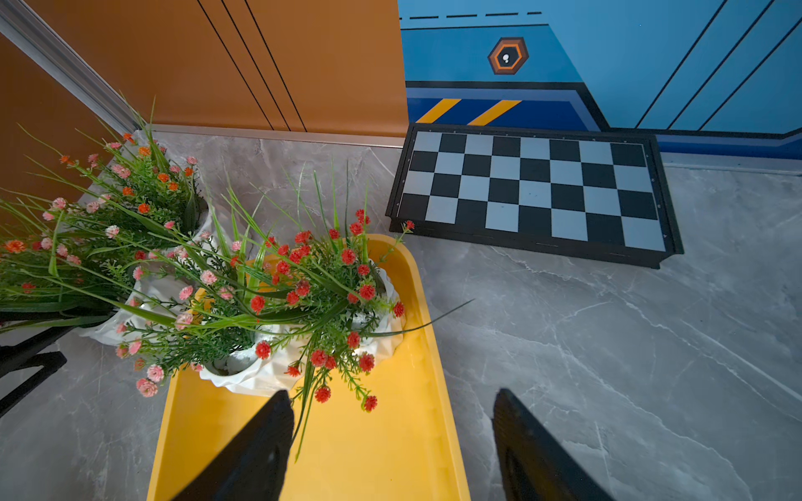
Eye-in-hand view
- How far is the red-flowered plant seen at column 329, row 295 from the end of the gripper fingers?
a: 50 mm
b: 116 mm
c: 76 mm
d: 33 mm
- b
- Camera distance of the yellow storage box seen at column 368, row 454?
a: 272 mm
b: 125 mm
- a
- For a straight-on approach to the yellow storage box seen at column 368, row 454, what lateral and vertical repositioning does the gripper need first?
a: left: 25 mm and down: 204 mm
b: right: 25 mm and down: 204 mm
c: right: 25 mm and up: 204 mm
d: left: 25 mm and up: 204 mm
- a
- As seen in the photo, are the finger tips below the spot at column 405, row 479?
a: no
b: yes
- a
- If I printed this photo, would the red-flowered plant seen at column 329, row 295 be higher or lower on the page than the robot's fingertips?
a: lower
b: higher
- b
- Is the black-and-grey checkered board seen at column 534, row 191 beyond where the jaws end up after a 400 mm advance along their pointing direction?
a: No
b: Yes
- a
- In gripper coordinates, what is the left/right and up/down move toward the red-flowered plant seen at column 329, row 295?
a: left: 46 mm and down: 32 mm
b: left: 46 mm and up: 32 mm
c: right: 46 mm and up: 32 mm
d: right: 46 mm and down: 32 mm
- a
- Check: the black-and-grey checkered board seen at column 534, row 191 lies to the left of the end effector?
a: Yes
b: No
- b
